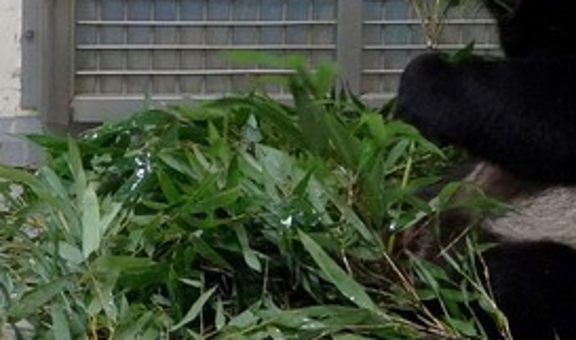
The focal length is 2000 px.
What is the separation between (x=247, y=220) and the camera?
163 inches

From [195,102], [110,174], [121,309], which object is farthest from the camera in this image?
[195,102]

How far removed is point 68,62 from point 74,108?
0.14 meters

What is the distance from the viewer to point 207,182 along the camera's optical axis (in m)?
4.18

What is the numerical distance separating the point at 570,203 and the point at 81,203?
3.38 feet

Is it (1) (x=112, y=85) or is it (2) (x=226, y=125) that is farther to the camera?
(1) (x=112, y=85)

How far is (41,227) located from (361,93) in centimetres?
158

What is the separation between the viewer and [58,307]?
3.93 meters

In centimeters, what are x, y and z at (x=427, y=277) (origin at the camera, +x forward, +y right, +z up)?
(396, 27, -21)

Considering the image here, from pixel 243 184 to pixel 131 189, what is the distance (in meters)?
0.33

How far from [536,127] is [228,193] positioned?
64cm

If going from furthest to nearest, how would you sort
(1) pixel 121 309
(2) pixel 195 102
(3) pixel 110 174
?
(2) pixel 195 102
(3) pixel 110 174
(1) pixel 121 309

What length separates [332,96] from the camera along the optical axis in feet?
17.9

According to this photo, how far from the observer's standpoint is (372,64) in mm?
5980

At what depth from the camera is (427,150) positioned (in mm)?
4470

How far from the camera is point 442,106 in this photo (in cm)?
403

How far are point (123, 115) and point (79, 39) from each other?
26 centimetres

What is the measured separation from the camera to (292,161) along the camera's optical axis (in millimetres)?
4284

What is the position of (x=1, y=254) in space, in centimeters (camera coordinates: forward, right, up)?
(467, -67, -20)

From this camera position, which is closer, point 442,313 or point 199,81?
point 442,313

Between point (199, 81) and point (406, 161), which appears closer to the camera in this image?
point (406, 161)

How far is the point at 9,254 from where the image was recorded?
15.1 ft

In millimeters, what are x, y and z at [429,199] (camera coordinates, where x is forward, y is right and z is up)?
(4500, 317, -66)
